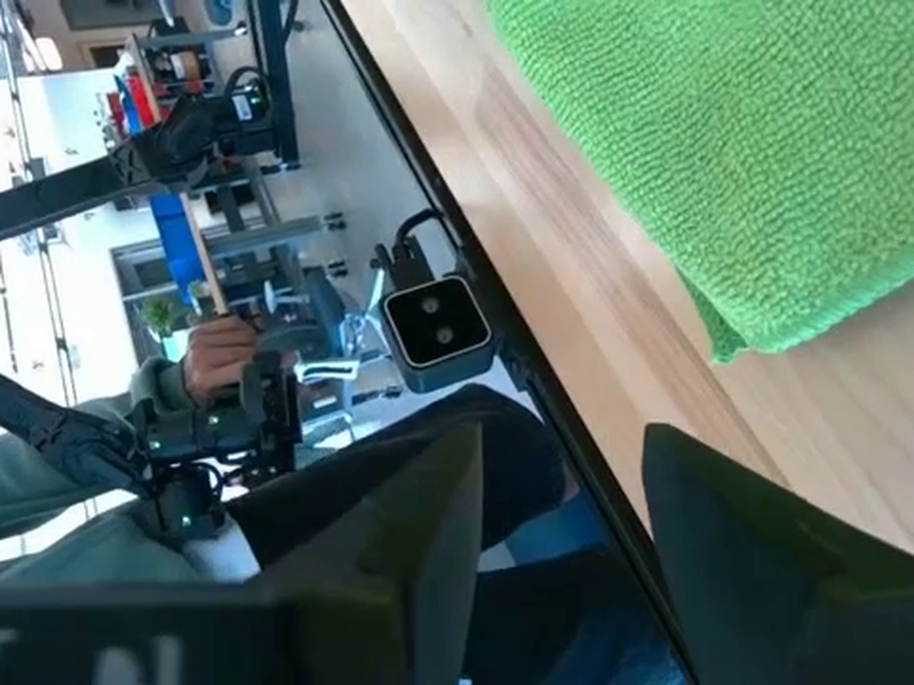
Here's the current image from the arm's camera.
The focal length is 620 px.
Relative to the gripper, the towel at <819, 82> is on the right.
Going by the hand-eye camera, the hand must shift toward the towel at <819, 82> up.
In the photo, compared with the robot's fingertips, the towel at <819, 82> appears higher.
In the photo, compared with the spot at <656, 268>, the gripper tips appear lower.
